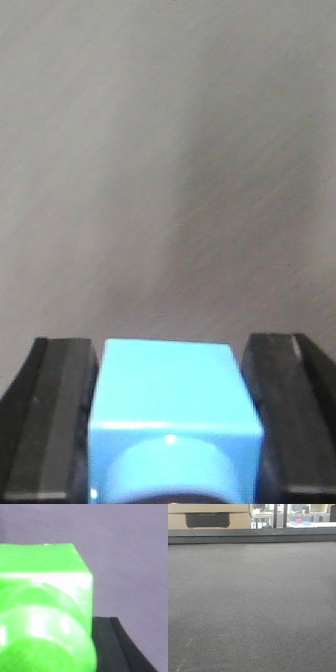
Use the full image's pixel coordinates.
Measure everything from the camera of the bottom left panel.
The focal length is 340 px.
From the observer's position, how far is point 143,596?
0.237m

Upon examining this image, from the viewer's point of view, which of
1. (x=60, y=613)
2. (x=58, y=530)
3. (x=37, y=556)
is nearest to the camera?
(x=60, y=613)

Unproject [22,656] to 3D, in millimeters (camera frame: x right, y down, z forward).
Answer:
(-15, 17, 82)

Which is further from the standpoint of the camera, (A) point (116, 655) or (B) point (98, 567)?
(B) point (98, 567)

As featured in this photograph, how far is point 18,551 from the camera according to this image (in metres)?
0.111

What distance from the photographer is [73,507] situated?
23.1 cm

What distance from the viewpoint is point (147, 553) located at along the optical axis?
238 millimetres

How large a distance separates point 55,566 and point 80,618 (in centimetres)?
1.6

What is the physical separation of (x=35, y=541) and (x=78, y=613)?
142 mm

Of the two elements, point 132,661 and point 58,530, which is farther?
point 58,530

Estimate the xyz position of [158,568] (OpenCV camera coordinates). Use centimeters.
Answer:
(4.9, -1.3, 23.9)

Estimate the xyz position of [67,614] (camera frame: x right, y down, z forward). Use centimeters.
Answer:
(-0.4, 0.7, 8.7)

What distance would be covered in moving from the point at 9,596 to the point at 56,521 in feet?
0.491

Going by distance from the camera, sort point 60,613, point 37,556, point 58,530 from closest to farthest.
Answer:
1. point 60,613
2. point 37,556
3. point 58,530

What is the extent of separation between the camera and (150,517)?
0.238 metres

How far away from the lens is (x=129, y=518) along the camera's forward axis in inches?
9.30

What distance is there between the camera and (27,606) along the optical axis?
83 millimetres

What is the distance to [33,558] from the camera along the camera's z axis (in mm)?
105

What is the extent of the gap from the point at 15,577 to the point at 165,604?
165 mm

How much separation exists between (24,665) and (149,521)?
178 mm

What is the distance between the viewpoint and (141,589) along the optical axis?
0.237 metres

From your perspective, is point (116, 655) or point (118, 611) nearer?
point (116, 655)

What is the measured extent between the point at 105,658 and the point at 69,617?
16 mm
